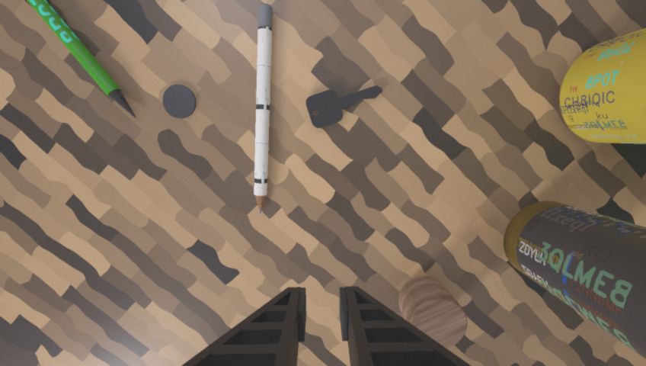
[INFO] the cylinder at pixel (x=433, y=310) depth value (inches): 7.5
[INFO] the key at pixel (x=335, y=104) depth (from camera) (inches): 7.7
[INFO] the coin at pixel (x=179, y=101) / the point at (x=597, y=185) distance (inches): 11.9
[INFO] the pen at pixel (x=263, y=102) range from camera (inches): 7.5
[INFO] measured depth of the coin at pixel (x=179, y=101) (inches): 7.8
